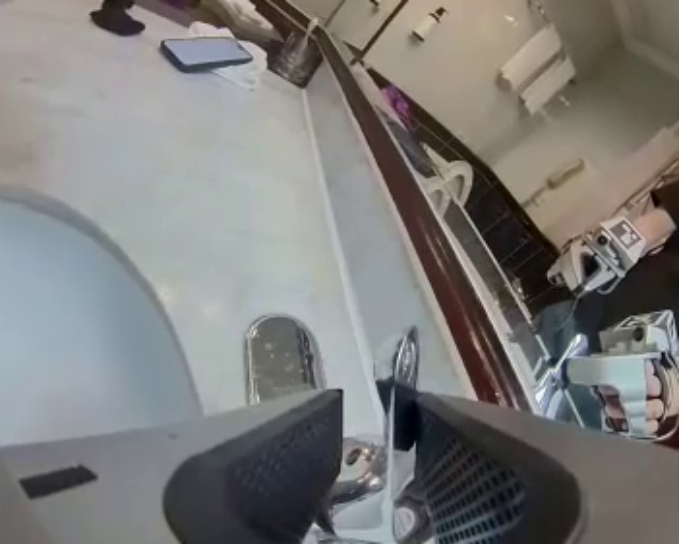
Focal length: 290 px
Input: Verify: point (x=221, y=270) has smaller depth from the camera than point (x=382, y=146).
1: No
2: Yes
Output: 2
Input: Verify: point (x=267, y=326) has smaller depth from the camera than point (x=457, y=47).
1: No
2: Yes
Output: 2
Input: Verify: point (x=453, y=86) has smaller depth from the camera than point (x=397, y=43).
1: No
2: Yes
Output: 1
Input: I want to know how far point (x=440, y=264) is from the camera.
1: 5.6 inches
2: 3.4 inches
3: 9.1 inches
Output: 3
